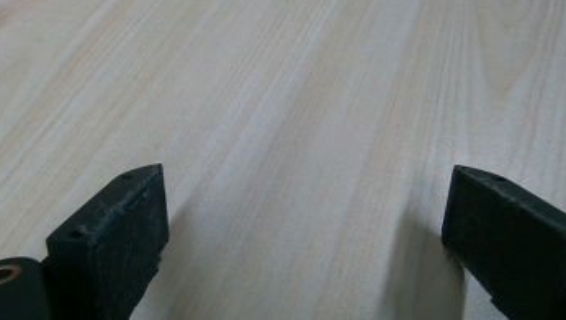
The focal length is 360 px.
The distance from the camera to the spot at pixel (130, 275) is 7.1 cm.
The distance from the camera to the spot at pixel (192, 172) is 11.5 cm.
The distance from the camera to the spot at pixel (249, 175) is 11.5 cm.
